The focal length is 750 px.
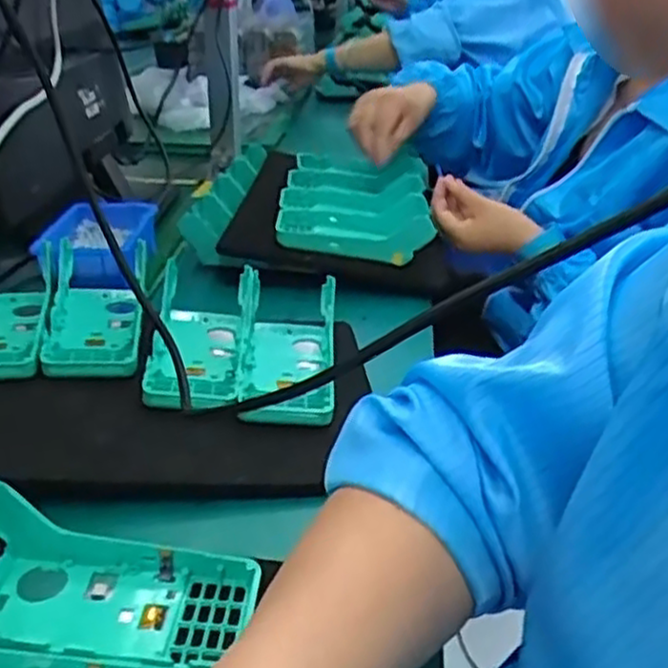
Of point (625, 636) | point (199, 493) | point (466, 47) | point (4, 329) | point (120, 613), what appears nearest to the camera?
point (625, 636)

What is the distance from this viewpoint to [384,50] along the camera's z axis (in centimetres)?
170.3

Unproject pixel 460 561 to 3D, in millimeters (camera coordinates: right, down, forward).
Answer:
(53, 95, 318)

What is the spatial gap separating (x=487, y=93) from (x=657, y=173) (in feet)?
1.197

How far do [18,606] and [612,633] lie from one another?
0.307 m

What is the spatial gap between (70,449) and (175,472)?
7.2 cm

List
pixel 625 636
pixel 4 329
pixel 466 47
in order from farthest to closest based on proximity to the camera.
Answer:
pixel 466 47 > pixel 4 329 > pixel 625 636

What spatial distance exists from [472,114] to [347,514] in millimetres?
855

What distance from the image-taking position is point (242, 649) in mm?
263

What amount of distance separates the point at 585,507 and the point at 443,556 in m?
0.066

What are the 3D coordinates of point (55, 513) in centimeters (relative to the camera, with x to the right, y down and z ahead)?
(-18.4, 11.9, 49.9)

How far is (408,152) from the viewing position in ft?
3.252

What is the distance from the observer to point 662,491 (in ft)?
0.857

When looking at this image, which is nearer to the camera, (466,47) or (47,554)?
(47,554)

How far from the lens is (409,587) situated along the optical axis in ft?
0.974

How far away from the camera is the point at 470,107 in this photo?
1035 mm

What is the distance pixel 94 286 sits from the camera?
0.723m

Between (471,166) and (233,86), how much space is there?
1.639 ft

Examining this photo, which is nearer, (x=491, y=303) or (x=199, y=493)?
(x=199, y=493)

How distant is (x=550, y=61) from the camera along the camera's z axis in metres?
1.008

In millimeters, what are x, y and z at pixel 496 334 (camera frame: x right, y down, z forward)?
(215, 1, 998)

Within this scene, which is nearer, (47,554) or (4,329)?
(47,554)

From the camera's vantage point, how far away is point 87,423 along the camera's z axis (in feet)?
1.768
